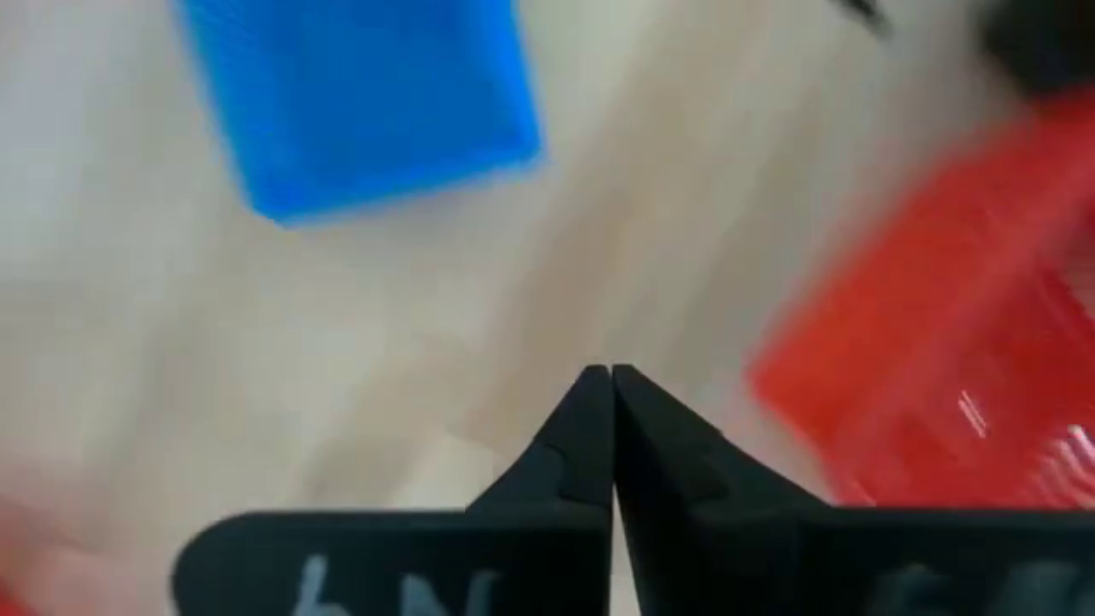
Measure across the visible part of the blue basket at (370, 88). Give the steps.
Physical span: about 13.3 cm
Edges: (218, 114), (519, 48)
Apparent span = sqrt((519 - 218)^2 + (114 - 48)^2) = 308 px
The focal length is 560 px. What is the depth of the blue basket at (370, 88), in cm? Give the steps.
Distance = focal length * physical span / apparent span = 560 * 13.3 / 308 = 24.2 cm
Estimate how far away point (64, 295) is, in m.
0.233
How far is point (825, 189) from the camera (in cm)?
30.8
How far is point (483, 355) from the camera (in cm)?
27.5
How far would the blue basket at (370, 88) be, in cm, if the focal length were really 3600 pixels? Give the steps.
Distance = focal length * physical span / apparent span = 3600 * 13.3 / 308 = 155.5 cm
